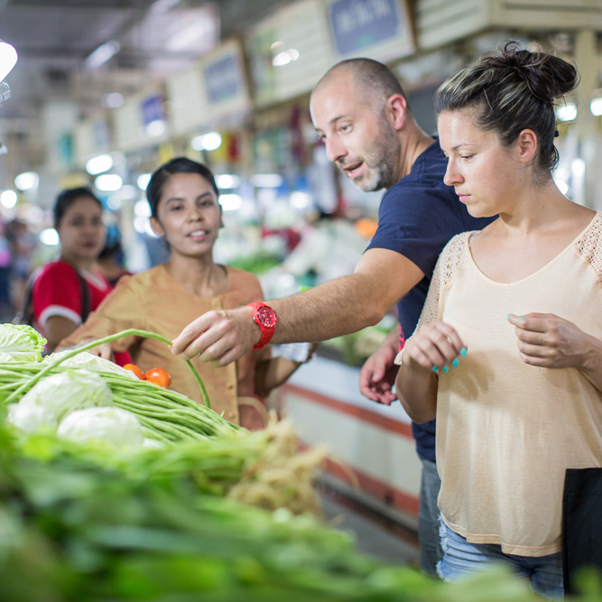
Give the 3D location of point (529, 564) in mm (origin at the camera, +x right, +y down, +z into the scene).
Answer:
(561, 647, 1674)

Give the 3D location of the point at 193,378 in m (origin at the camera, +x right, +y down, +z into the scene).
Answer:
(-0.37, 0.27, 2.35)

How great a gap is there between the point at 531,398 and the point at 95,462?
3.64 ft

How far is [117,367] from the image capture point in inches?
63.3

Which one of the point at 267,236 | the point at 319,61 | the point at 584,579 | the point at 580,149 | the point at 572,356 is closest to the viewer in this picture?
the point at 584,579

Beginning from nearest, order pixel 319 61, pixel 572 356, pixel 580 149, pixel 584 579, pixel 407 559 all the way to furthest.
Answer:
pixel 584 579 < pixel 572 356 < pixel 407 559 < pixel 580 149 < pixel 319 61

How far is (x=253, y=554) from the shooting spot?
2.40 ft

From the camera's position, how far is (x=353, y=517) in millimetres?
4410

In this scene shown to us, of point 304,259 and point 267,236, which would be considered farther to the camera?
point 267,236

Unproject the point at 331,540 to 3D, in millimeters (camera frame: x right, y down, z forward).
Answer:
(37, 288, 820)

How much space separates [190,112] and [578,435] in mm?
7761

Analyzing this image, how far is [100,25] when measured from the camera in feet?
41.2

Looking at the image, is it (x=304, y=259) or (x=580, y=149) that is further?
(x=304, y=259)

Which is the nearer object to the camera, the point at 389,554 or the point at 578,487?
the point at 578,487

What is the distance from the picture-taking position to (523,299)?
1.64 m

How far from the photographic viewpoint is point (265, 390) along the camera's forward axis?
2592mm

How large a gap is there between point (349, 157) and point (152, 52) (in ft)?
43.4

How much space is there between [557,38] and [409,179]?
295 cm

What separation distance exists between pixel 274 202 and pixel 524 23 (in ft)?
29.4

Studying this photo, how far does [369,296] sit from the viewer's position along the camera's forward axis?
73.2 inches

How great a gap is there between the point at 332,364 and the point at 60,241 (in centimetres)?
209

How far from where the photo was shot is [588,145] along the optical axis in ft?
14.6

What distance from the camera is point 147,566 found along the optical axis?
2.26 ft
